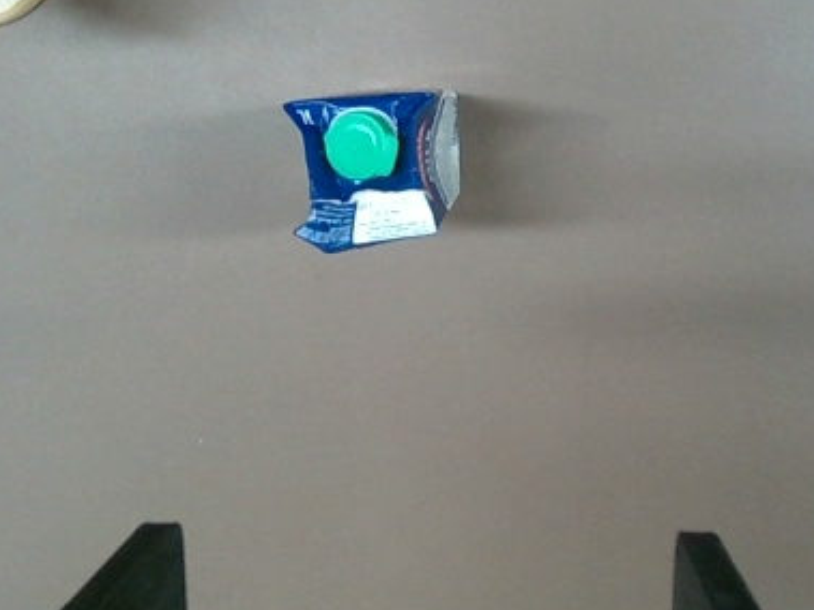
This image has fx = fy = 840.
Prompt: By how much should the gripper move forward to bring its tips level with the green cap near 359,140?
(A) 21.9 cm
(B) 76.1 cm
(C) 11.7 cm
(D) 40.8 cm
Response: (A)

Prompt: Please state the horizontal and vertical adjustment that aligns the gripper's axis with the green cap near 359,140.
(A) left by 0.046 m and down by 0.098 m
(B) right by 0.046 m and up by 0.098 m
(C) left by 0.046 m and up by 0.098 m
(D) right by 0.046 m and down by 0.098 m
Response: (C)

